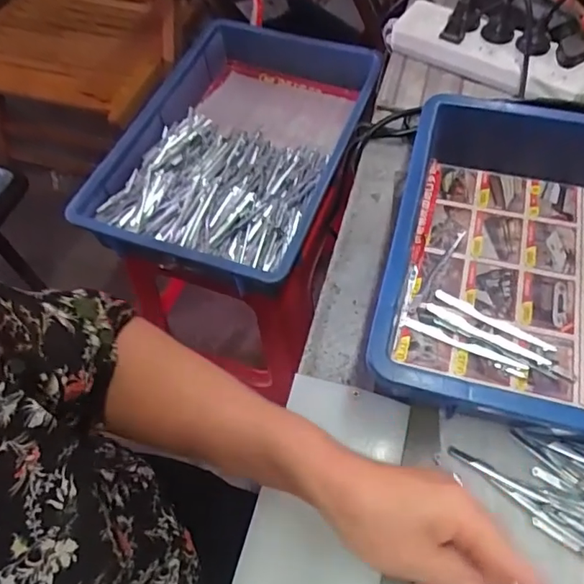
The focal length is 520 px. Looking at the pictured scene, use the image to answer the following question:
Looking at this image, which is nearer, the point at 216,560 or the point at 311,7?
the point at 216,560

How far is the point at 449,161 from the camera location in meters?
0.54

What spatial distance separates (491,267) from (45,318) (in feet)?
1.22

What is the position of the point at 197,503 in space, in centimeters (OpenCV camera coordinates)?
(-8.7, 19.4, 47.8)

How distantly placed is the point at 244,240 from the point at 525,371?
370 mm

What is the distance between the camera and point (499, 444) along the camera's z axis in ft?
1.30

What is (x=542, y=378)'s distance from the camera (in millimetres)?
412

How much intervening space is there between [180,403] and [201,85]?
707mm

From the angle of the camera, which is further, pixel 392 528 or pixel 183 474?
pixel 183 474

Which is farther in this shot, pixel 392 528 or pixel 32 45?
pixel 32 45

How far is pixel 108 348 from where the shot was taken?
1.098ft

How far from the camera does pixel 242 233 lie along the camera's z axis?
2.143 feet

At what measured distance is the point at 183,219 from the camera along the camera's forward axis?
671 mm

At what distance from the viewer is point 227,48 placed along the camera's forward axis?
89.9 centimetres

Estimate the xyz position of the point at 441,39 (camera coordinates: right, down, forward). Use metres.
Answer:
(0.179, -0.302, 0.610)

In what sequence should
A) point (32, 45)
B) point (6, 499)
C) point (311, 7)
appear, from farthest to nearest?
point (311, 7)
point (32, 45)
point (6, 499)

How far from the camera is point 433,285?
1.529 feet

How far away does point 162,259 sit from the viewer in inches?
26.24

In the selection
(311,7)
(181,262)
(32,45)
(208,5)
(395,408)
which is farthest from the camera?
(311,7)

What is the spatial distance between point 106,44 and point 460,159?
1.05 meters

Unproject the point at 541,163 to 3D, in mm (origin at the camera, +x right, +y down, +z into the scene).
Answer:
(249, -128, 509)

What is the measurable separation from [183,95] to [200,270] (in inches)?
14.80

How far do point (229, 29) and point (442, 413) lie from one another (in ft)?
2.40
